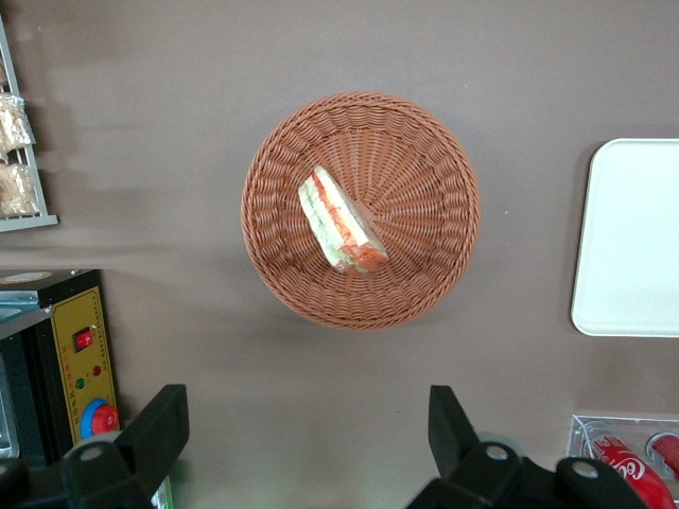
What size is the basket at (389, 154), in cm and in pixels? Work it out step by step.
Real size ≈ 29.0 cm
Edge pixels: (241, 211), (479, 211)
Apparent size = 479 − 241 = 238 px
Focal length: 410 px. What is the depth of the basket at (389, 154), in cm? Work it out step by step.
Distance from the camera = focal length × real size / apparent size = 410 × 29.0 / 238 = 50.0 cm
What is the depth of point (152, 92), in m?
0.54
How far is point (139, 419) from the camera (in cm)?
12.2
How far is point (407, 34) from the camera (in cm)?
51.2
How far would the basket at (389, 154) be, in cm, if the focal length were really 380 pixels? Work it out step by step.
Distance from the camera = focal length × real size / apparent size = 380 × 29.0 / 238 = 46.3 cm
